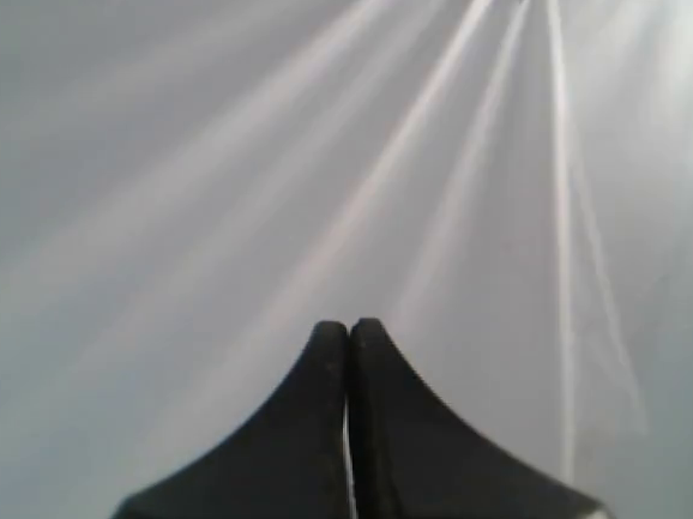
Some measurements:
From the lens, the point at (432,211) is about 64 centimetres away.
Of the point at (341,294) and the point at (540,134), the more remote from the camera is the point at (540,134).
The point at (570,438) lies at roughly 65 centimetres from the camera.
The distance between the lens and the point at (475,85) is 68 centimetres.
